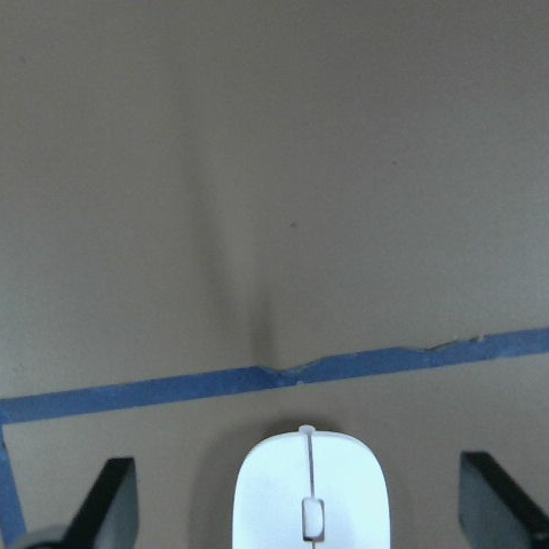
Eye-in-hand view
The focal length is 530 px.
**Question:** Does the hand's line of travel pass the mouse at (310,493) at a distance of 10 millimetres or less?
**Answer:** No.

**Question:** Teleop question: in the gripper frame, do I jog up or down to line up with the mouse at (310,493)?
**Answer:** Down.

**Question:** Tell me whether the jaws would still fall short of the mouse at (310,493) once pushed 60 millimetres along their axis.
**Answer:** No.

